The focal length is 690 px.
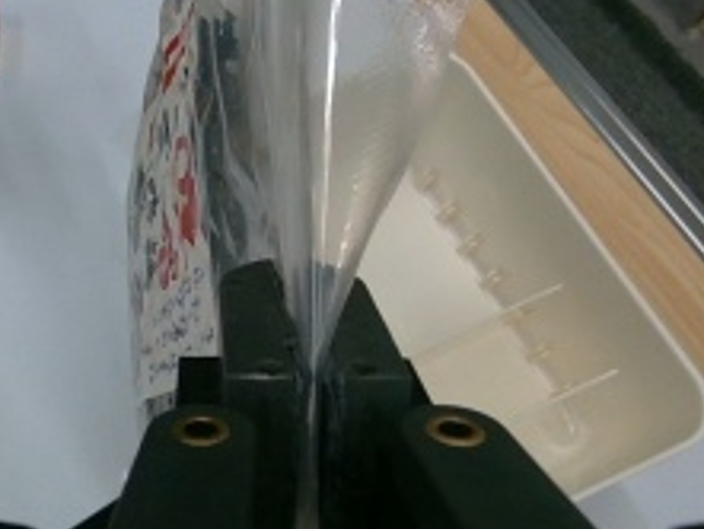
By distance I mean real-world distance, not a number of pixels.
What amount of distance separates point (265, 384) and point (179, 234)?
0.092m

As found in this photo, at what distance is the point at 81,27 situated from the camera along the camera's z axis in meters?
0.466

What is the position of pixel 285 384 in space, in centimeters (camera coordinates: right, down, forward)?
(-0.8, 1.4, 8.1)

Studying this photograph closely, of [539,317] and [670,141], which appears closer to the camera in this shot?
[539,317]

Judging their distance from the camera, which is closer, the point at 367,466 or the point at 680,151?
the point at 367,466

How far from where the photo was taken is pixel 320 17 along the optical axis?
96 mm

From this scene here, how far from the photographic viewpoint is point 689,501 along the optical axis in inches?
16.14

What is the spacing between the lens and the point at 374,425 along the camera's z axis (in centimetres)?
8.1

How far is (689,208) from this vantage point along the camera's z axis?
130.5cm

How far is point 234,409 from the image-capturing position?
8.0 cm

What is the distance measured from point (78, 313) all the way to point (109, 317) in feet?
0.061

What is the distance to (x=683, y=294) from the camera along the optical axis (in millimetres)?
494

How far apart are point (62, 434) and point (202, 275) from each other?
24.7cm

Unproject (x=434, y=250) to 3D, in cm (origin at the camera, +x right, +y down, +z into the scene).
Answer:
(4.8, -0.9, 44.2)

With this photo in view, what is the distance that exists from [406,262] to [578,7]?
1239mm

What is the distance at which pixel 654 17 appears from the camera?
1507 mm

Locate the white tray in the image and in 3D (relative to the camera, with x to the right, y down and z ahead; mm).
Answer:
[524, 355], at (96, 53, 422)

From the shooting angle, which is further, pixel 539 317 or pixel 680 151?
pixel 680 151
